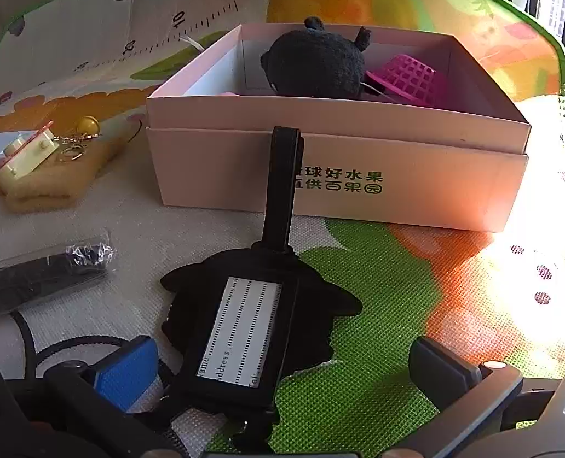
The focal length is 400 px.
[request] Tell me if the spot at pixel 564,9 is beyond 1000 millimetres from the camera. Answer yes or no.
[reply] yes
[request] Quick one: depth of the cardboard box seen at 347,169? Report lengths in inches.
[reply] 7.9 inches
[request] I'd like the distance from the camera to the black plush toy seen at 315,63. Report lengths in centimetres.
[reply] 28.5 centimetres
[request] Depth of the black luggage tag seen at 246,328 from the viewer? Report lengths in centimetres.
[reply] 16.2 centimetres
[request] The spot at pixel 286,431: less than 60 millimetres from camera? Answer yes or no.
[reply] no
